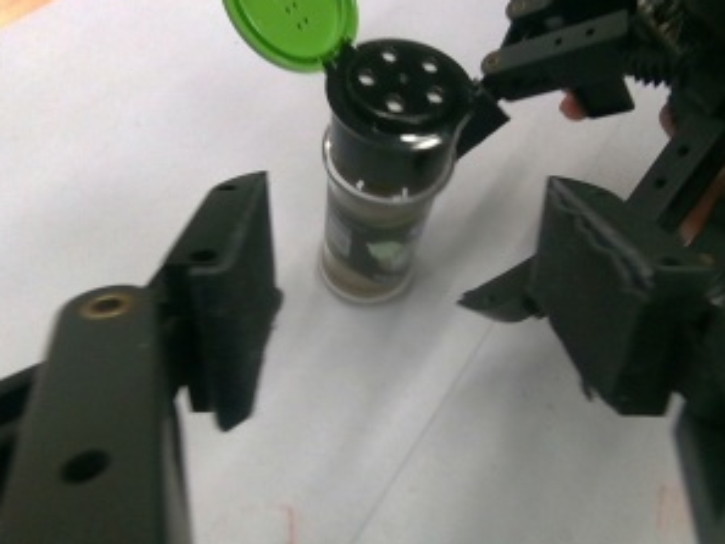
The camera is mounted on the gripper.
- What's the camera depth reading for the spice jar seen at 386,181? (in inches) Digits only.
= 6
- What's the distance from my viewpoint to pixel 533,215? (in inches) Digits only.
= 10
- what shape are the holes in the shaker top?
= round
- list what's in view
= spice jar, robot grippers, white surface, part of a hand
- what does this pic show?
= A spice jar with its green lid flipped open stands on a white surface between black gripper jaws, with another black gripper beside it.
